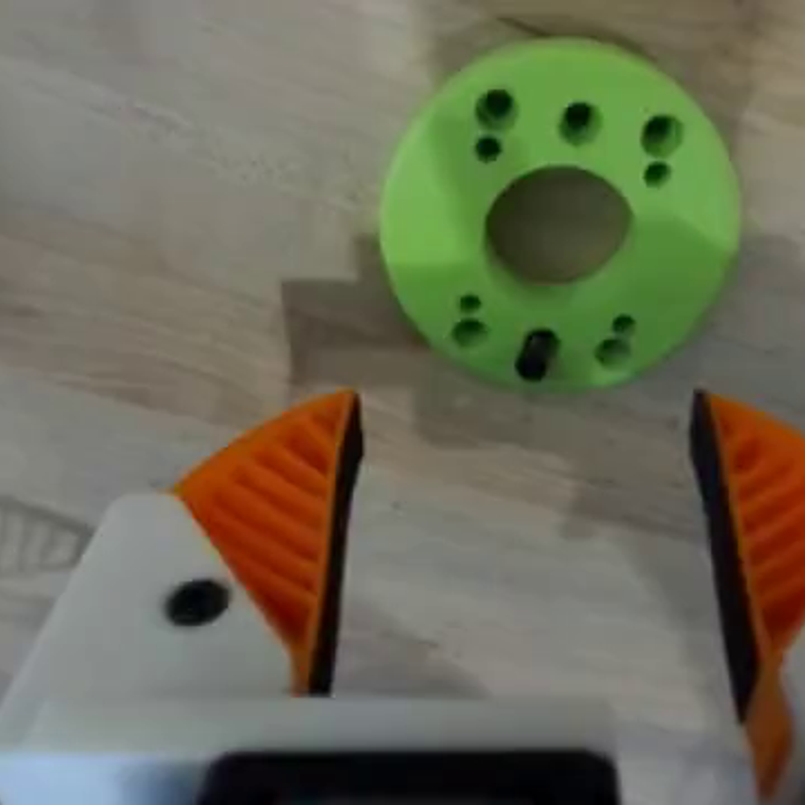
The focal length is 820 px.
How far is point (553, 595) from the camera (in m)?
0.29
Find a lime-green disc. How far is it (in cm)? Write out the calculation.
Location: (562, 103)
Opposite edges: (462, 363), (656, 71)
Size in pixels = sqrt((656 - 462)^2 + (363 - 71)^2) = 351 px
Actual size: about 8.6 cm
Depth = focal length * actual size / size in pixels = 820 * 8.6 / 351 = 20.1 cm
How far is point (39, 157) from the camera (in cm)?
20.8
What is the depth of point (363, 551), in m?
0.28
